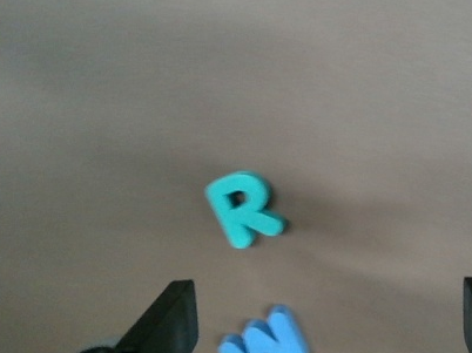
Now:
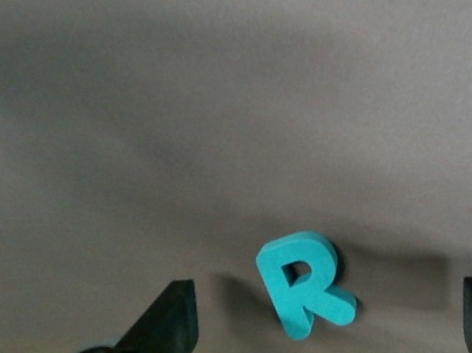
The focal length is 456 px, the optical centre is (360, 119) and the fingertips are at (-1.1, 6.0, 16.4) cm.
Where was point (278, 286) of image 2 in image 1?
[222, 209]
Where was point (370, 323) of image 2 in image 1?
[297, 236]
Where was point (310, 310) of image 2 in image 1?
[247, 225]
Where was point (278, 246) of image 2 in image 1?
[224, 181]
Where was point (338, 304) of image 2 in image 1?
[269, 221]
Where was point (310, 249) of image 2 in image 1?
[248, 182]
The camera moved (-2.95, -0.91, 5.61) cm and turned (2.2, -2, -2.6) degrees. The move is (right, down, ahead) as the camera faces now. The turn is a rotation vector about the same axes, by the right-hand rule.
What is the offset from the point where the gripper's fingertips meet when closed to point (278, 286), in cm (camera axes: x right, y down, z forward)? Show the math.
Same point in image 1: (222, 209)
Lens distortion: small
Without the rotation = (222, 209) rotated by (-2.2, 2, 2.6) degrees = (234, 220)
Parallax in y = 220 − 286 = -66 px
Pixels from centre = 220 − 119 = 101 px
Depth = (focal length × move down − pixels from centre × move ahead) ÷ parallax = (456 × (-0.91) − 101 × 5.61) ÷ (-66) = (-414.96 − 566.61) ÷ (-66) = -981.57 ÷ (-66) = 14.9 cm
Right of the camera = (x − centre x) × depth ÷ focal length = (278 − 360) × 14.9 ÷ 456 = -2.7 cm
Down from the camera = (y − centre y) × depth ÷ focal length = (286 − 119) × 14.9 ÷ 456 = 5.5 cm
Offset = (right, down, depth) − fingertips = (-2.7, 5.5, 14.9) − (-1.1, 6.0, 16.4) = (-1.6, -0.5, -1.5) cm
Between the fingers? yes
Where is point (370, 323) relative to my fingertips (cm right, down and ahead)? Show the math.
Same point in image 1: (297, 236)
Lens distortion: small
Without the rotation = (297, 236) rotated by (-2.2, 2, 2.6) degrees = (307, 252)
Parallax in y = 252 − 323 = -71 px
Pixels from centre = 252 − 119 = 133 px
Depth = (focal length × move down − pixels from centre × move ahead) ÷ parallax = (456 × (-0.91) − 133 × 5.61) ÷ (-71) = (-414.96 − 746.13) ÷ (-71) = -1161.09 ÷ (-71) = 16.4 cm
Right of the camera = (x − centre x) × depth ÷ focal length = (370 − 360) × 16.4 ÷ 456 = 0.4 cm
Down from the camera = (y − centre y) × depth ÷ focal length = (323 − 119) × 16.4 ÷ 456 = 7.3 cm
Offset = (right, down, depth) − fingertips = (0.4, 7.3, 16.4) − (-1.1, 6.0, 16.4) = (1.5, 1.3, 0.0) cm
Between the fingers? maybe
